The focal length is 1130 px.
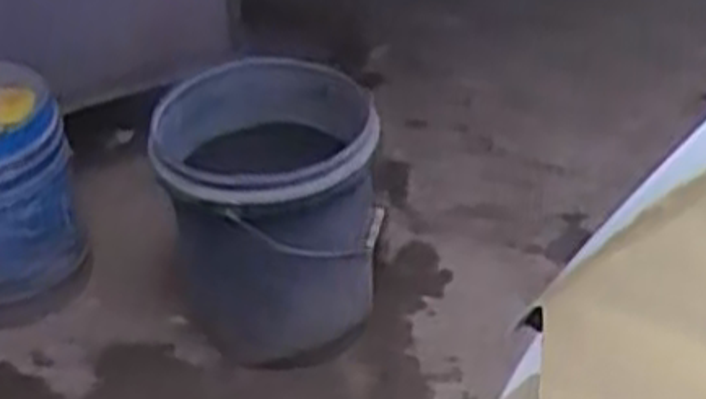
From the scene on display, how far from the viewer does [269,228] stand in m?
1.345

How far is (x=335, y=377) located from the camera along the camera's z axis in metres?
1.494

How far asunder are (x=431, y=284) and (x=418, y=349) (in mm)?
104

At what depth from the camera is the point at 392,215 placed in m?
1.627

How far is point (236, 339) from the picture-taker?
4.932ft

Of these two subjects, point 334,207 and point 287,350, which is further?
point 287,350

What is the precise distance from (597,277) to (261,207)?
75.2 cm

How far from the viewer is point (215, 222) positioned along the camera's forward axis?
1.352 metres

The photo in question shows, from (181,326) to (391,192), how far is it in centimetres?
35.1

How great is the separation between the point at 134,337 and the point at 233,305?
18.7cm

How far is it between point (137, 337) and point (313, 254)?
1.074ft

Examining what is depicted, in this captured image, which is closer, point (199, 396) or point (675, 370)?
point (675, 370)

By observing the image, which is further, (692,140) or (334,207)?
(334,207)

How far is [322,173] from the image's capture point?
4.190ft

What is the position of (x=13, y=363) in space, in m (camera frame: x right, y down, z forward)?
(-0.479, 0.232, 1.569)

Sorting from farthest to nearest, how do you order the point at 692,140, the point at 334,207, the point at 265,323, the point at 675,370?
the point at 265,323 > the point at 334,207 > the point at 692,140 > the point at 675,370

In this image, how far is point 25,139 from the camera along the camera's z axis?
1487 millimetres

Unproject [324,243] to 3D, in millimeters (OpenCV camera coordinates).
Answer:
(-34, 53, 1356)

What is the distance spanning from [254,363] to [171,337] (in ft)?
0.427

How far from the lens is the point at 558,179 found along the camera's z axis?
156.7cm

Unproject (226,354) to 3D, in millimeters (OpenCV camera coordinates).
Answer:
(-172, 211, 1533)

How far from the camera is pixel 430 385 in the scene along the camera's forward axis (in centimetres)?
146.9

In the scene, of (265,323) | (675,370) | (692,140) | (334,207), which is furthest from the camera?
(265,323)
